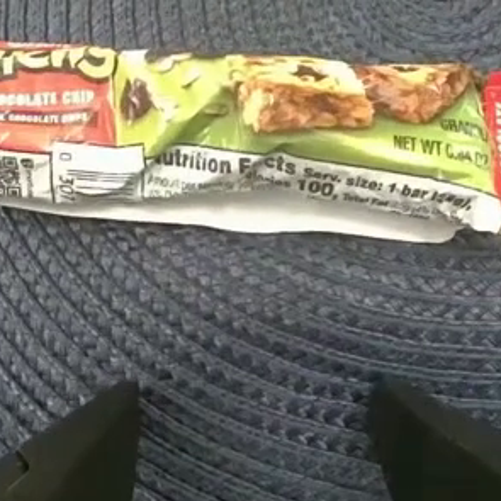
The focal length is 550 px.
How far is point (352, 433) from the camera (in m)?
0.108
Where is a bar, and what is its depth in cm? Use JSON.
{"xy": [223, 128], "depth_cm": 10.3}
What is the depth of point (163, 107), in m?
0.102
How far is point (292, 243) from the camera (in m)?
0.115
